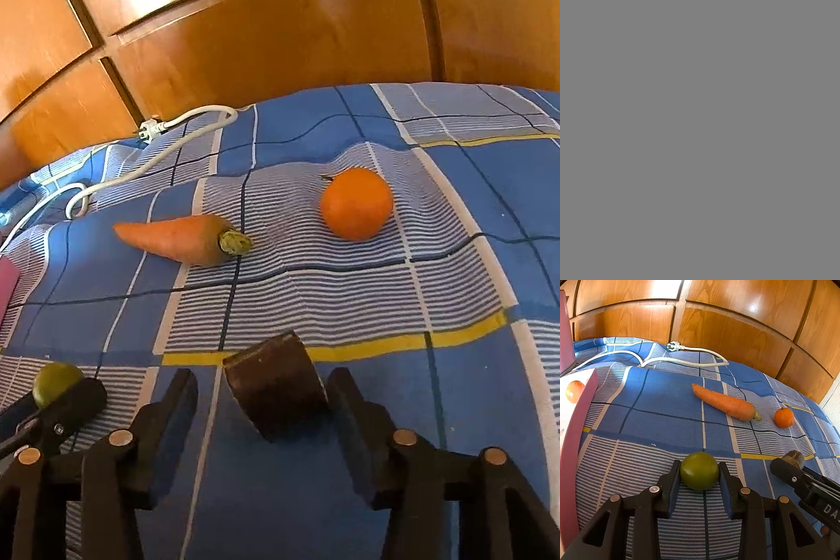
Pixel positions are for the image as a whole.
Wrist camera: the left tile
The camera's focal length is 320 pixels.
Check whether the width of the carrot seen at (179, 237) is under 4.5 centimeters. Yes.
